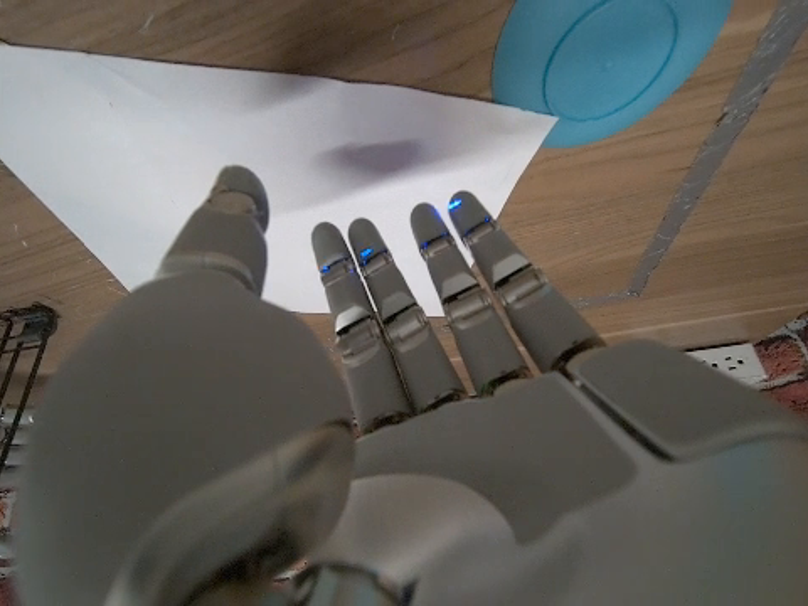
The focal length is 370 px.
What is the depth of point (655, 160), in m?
0.225
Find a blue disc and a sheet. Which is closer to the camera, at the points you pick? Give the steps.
Blue disc: pixel (608, 61), depth ≈ 16.9 cm
Sheet: pixel (105, 143), depth ≈ 19.3 cm
Depths: 16.9 < 19.3
Answer: blue disc
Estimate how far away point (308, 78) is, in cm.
17.3
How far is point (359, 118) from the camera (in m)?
0.190
